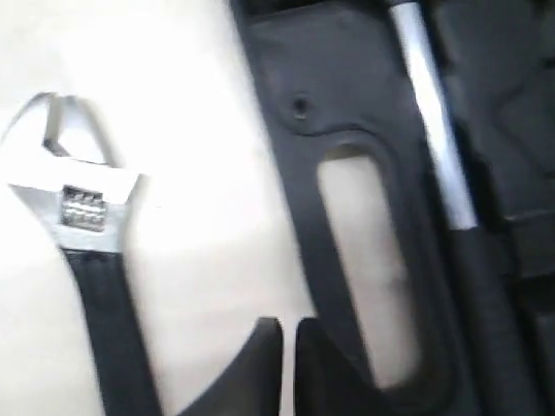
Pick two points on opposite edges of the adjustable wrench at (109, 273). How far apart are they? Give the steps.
Actual size: about 12.6 cm
Edges: (40, 94), (156, 391)
Size in pixels = sqrt((156 - 40)^2 + (391 - 94)^2) = 319 px
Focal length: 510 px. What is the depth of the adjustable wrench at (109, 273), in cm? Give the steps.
Distance from the camera = focal length * actual size / size in pixels = 510 * 12.6 / 319 = 20.1 cm
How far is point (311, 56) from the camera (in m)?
0.181
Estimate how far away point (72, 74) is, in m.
0.206
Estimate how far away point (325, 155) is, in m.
0.185
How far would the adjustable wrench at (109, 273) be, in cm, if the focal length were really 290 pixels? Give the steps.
Distance from the camera = focal length * actual size / size in pixels = 290 * 12.6 / 319 = 11.5 cm
